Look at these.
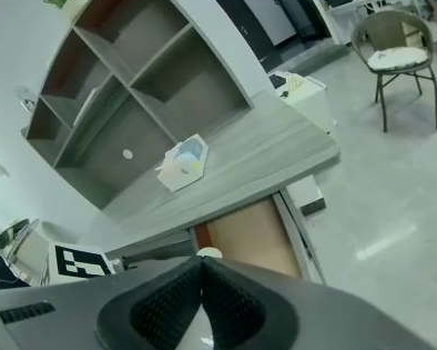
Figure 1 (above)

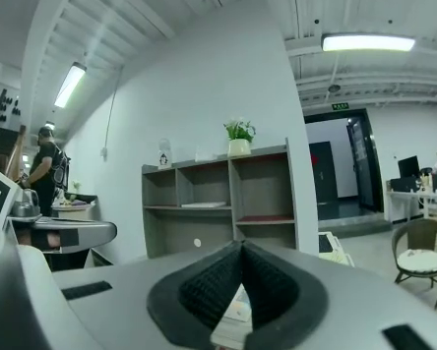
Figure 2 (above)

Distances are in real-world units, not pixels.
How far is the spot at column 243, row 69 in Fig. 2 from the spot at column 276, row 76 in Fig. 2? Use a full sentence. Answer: In the real scene, the spot at column 243, row 69 in Fig. 2 and the spot at column 276, row 76 in Fig. 2 are separated by 20.5 cm, point to point.
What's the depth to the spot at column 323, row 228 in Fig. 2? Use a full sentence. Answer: Measured from the camera, the spot at column 323, row 228 in Fig. 2 is 222.2 cm away.
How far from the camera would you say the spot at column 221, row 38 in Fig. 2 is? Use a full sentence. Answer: The spot at column 221, row 38 in Fig. 2 has a depth from the camera of 82.7 cm.
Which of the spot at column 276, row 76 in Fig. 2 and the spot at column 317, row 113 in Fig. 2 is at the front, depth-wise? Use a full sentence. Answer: In the comparison between the spot at column 276, row 76 in Fig. 2 and the spot at column 317, row 113 in Fig. 2, the closer to the camera is the spot at column 276, row 76 in Fig. 2.
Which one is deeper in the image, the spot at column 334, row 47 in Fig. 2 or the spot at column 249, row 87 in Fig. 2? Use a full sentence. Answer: Of the spot at column 249, row 87 in Fig. 2 and the spot at column 334, row 47 in Fig. 2, the more distant from the viewpoint is the spot at column 334, row 47 in Fig. 2.
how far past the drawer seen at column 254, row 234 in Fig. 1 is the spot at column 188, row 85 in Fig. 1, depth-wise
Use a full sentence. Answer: The depth gap between the drawer seen at column 254, row 234 in Fig. 1 and the farther spot at column 188, row 85 in Fig. 1 is 18.7 cm.
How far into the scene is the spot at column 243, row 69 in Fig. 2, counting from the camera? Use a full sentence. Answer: The range from the camera to the spot at column 243, row 69 in Fig. 2 is 73.0 cm.
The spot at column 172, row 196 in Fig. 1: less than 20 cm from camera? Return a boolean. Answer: False
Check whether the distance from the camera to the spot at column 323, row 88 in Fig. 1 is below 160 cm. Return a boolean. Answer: True
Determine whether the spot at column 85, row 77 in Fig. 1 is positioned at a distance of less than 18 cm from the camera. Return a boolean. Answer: False
